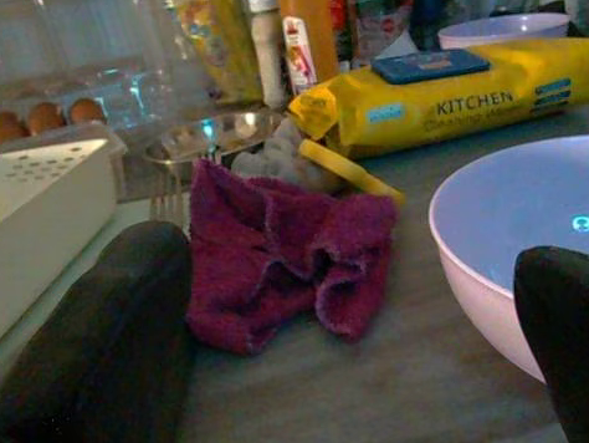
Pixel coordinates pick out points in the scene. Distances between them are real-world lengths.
Could you work out the distance between the spot at pixel (415, 383) and the spot at pixel (564, 208)? Answer: Around 102 mm, point to point.
Let me know the depth of the spot at pixel (562, 366). Answer: 78 mm from the camera.
Need the closer of the spot at pixel (520, 315) and the spot at pixel (564, 208) to the camera. Answer: That's the spot at pixel (520, 315).
Along the viewing direction, how far away is the spot at pixel (341, 224)? Answer: Roughly 246 mm from the viewpoint.
If I drew a straight line from the spot at pixel (520, 315) to the spot at pixel (341, 224), how long would it be? Answer: It's about 154 mm.
Which is at less depth: the spot at pixel (6, 55) or the spot at pixel (415, 383)? Answer: The spot at pixel (415, 383).
